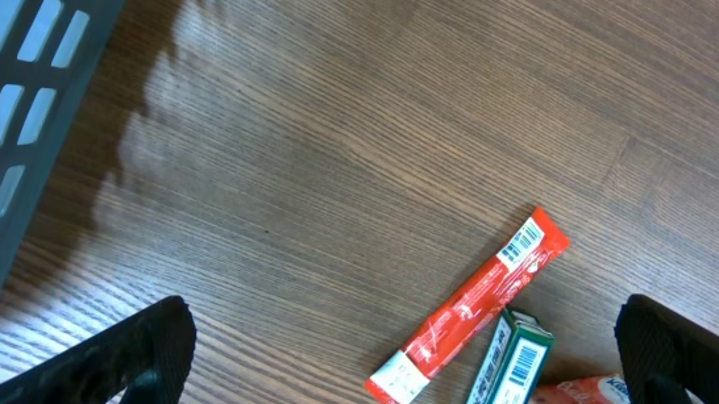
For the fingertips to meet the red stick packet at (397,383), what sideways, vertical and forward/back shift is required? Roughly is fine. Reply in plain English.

Getting the fingertips onto the red stick packet at (397,383) requires moving 1 cm left, 16 cm down and 11 cm forward.

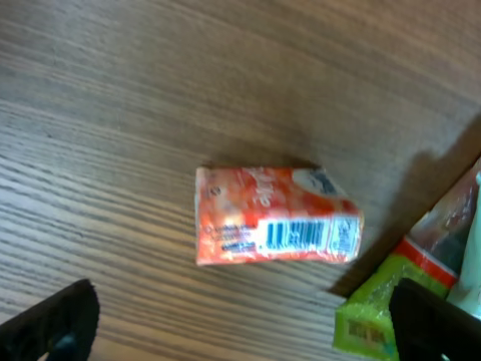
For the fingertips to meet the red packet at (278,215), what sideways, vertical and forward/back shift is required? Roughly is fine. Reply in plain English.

Getting the fingertips onto the red packet at (278,215) requires moving 1 cm right, 0 cm up and 4 cm forward.

